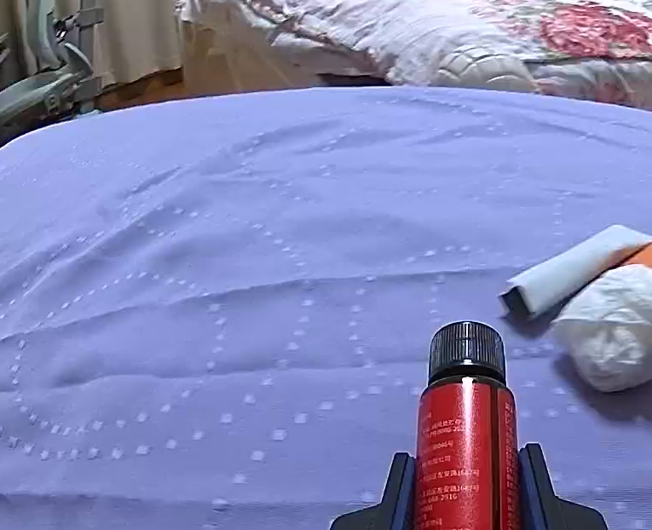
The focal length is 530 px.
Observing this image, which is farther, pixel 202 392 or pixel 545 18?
pixel 545 18

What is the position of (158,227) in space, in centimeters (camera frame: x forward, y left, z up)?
(26.1, 8.7, 2.1)

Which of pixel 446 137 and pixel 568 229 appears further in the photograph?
pixel 446 137

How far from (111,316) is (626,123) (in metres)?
0.34

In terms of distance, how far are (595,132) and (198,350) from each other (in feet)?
0.92

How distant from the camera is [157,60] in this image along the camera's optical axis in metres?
2.52

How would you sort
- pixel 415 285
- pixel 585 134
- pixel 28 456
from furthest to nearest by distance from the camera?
1. pixel 585 134
2. pixel 415 285
3. pixel 28 456

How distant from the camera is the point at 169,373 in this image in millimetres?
182

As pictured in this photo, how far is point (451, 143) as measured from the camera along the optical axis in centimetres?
30.3

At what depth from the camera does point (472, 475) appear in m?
0.10

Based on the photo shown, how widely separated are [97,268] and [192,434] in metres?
0.12

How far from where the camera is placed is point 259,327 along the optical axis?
0.639 ft

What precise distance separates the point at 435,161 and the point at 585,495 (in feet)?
0.67

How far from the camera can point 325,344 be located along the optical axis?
0.604 ft

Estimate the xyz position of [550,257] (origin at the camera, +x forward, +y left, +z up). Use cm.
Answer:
(21.1, -9.5, 0.5)

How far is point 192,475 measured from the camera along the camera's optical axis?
0.485 feet

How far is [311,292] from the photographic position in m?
0.21

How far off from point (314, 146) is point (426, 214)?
100mm

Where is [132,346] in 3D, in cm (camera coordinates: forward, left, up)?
(19.5, 7.8, -2.9)

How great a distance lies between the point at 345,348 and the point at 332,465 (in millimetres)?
47

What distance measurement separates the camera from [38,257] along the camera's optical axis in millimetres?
258

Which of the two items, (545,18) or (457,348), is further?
(545,18)

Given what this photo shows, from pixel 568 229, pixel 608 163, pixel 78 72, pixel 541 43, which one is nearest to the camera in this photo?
pixel 568 229
